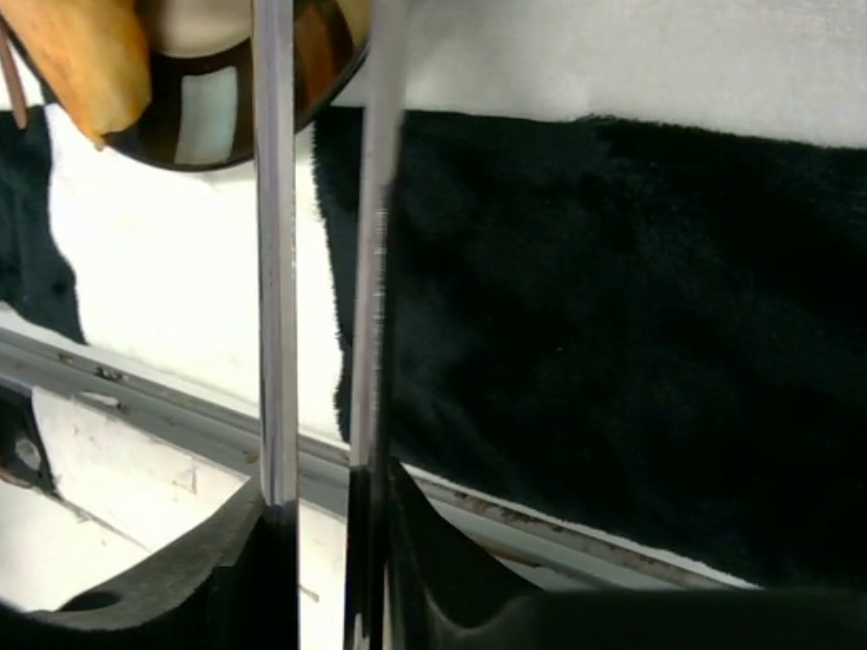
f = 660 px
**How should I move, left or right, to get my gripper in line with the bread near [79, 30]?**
Left, that's it.

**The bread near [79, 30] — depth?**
Depth: 18.4 centimetres.

